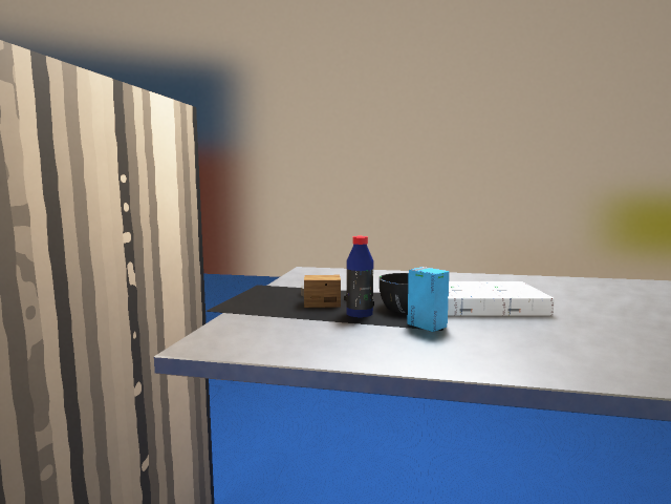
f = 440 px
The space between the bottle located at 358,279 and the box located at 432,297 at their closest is 8.3 centimetres.
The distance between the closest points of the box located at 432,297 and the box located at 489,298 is 5.5 centimetres.
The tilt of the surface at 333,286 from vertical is 1°.
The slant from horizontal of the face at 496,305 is 90°.
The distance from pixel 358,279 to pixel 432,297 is 15.2 centimetres.
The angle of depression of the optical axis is 9°.
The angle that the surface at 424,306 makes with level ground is 90°.
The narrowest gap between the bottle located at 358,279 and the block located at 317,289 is 3.3 centimetres.
